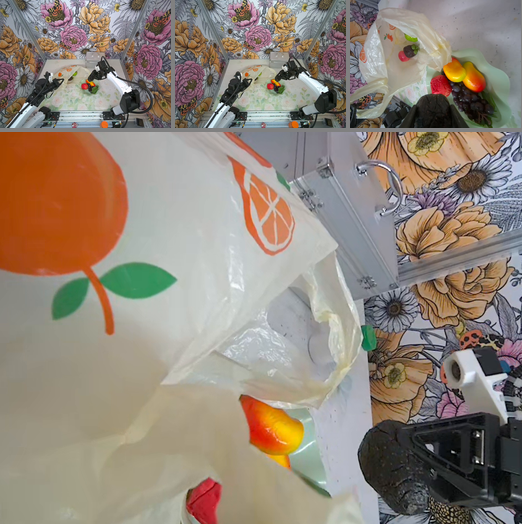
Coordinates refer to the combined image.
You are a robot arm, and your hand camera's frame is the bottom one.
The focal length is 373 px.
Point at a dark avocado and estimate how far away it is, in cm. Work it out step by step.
Location: (395, 470)
Endpoints: (369, 484), (418, 459)
Size in pixels = sqrt((418 - 369)^2 + (484 - 459)^2) = 55 px
Physical size: about 4.7 cm
Distance from the camera = focal length * physical size / size in pixels = 373 * 4.7 / 55 = 31.9 cm
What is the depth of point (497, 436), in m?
0.318
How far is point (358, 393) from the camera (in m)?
0.794
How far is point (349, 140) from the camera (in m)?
0.509
